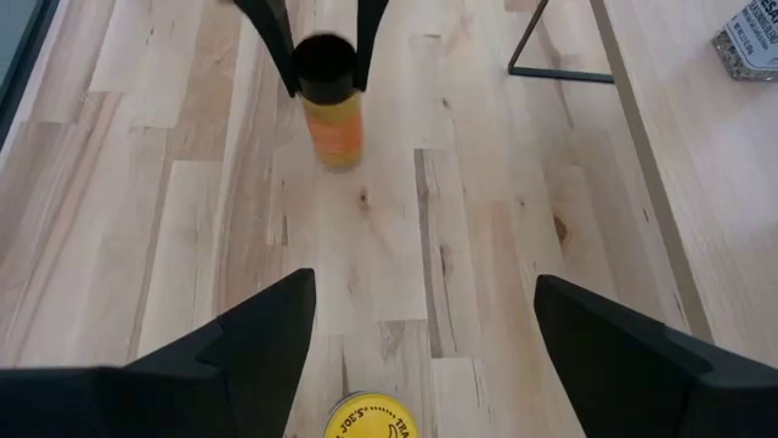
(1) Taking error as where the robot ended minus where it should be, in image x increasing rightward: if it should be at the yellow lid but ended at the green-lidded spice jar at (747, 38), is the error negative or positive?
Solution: Positive
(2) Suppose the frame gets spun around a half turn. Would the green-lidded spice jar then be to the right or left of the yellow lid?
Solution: Left
